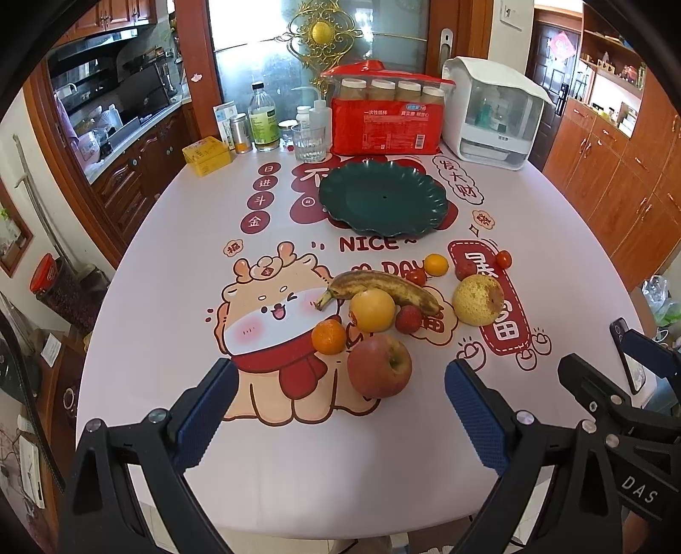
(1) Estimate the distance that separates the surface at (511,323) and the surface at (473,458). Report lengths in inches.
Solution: 8 in
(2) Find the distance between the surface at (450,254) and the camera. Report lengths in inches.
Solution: 16 in
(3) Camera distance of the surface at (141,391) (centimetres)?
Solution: 27 cm
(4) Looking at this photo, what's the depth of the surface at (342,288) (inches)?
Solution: 13 in
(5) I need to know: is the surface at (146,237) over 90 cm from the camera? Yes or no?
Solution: no
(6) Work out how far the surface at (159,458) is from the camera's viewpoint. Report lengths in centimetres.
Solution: 5 cm
